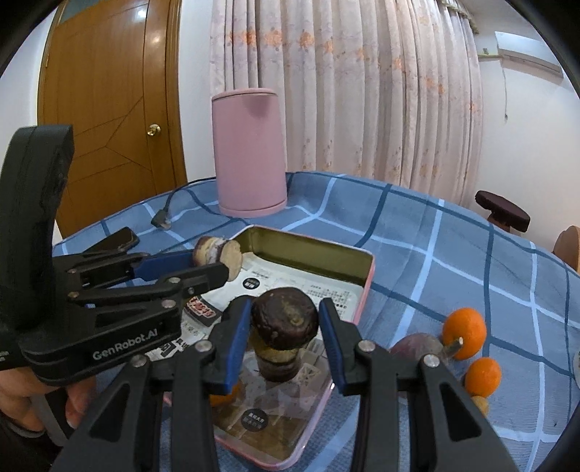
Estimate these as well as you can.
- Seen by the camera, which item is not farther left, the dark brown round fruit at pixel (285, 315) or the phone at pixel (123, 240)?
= the dark brown round fruit
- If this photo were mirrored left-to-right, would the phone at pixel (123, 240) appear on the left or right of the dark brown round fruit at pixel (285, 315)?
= right
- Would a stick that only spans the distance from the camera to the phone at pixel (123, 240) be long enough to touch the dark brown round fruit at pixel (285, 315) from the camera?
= yes
